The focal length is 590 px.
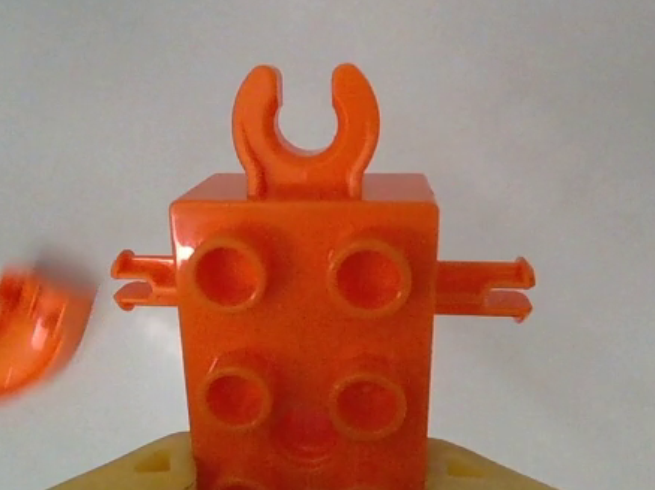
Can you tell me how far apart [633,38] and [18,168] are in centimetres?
23.5

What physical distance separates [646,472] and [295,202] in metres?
0.185

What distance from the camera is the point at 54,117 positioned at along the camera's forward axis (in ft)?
0.778

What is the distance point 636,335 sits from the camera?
0.636 ft

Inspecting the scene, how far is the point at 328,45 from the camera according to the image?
21.3 centimetres

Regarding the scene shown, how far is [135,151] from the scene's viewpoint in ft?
0.754

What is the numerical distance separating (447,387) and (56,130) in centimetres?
18.4

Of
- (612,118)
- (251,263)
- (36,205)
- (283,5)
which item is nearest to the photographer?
(251,263)

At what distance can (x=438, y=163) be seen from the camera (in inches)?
8.11

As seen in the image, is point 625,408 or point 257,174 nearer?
point 257,174

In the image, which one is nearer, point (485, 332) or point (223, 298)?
point (223, 298)

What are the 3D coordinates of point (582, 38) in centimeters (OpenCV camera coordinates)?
(8.3, -6.8, 19.6)

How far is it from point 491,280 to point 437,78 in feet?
0.469

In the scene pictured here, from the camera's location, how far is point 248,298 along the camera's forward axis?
6.7cm

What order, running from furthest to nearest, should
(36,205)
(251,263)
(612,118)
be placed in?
(36,205)
(612,118)
(251,263)

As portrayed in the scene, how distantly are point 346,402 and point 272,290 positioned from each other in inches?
0.64

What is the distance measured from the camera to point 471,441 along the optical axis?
205 millimetres

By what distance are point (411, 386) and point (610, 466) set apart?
16.1 cm

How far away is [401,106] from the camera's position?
0.208 meters

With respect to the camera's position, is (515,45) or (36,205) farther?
(36,205)

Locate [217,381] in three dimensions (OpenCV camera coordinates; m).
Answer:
(-0.014, 0.017, 0.072)

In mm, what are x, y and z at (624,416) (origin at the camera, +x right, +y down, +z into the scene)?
(98, 57, 195)

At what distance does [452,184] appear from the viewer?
0.205 metres
